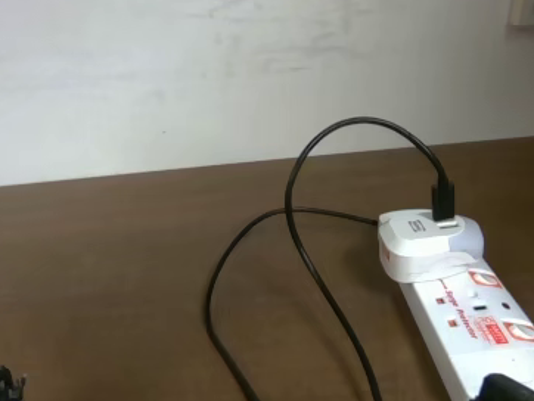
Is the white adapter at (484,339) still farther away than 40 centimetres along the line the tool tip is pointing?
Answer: No.
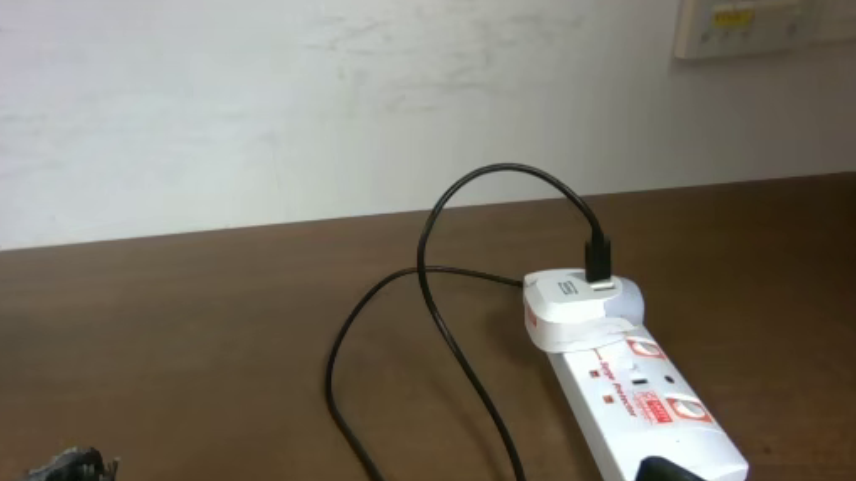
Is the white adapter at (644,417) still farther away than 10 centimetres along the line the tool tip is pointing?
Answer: Yes.
